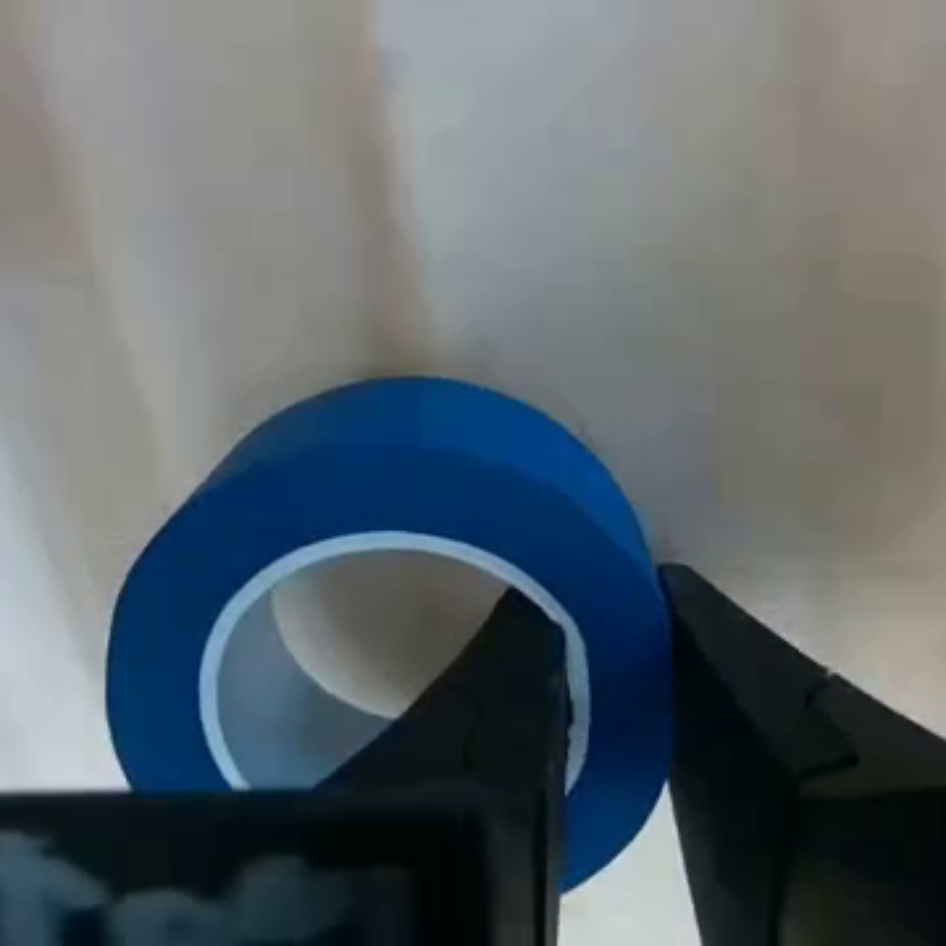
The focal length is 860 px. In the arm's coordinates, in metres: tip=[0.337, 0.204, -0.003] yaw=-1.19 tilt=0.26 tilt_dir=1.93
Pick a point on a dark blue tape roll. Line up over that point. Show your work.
Dark blue tape roll: pixel (395, 537)
Going straight down, the gripper lands at: (625, 618)
Offset right in the image: about -0.020 m
Offset up in the image: about 0.020 m
Image right, in the arm's axes = (cos(yaw), sin(yaw)) = (cos(-1.19), sin(-1.19)) = (0.372, -0.928)
Image up, in the arm's axes = (-sin(yaw), cos(yaw)) = (0.928, 0.372)
Move = offset right * image right + offset up * image up = -0.020 * (0.372, -0.928) + 0.020 * (0.928, 0.372) = (0.011, 0.026) m
New position = tip + move = (0.337, 0.204) + (0.011, 0.026) = (0.348, 0.230) m
Length of the move = sqrt(0.011^2 + 0.026^2) = 0.028 m
Lined up to begin with (within 0.02 m)? 0.028 >= 0.02, so no
